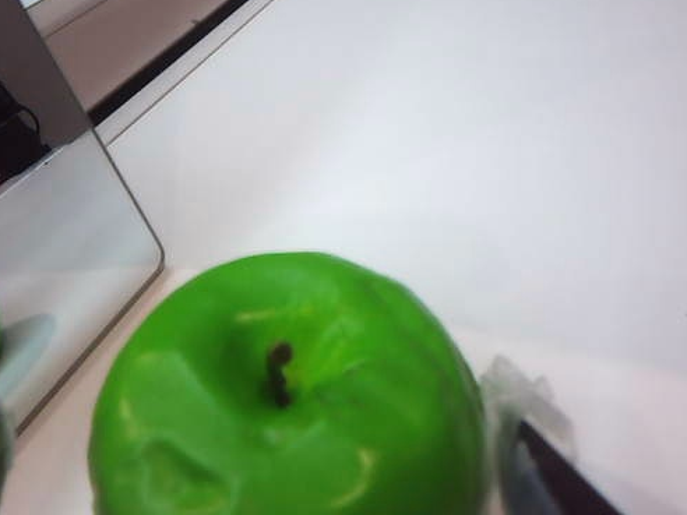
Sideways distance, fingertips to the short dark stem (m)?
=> 0.004 right
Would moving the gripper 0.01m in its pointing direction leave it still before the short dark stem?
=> yes
